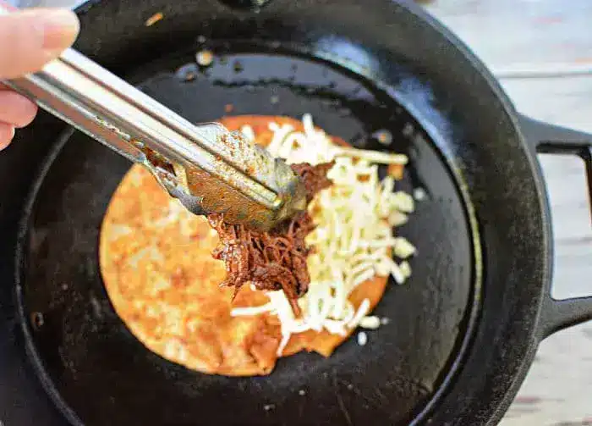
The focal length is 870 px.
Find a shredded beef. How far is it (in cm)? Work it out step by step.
Position in the image: (272, 246)
Endpoints: (235, 295), (331, 163)
Size in pixels = √((331 − 235)² + (295 − 163)²) = 163 px
Real size ≈ 7.0 cm
Depth = focal length × real size ÷ size in pixels = 870 × 7.0 ÷ 163 = 37.4 cm
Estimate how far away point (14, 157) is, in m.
0.418
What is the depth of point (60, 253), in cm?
41.7
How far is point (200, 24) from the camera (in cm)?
43.8
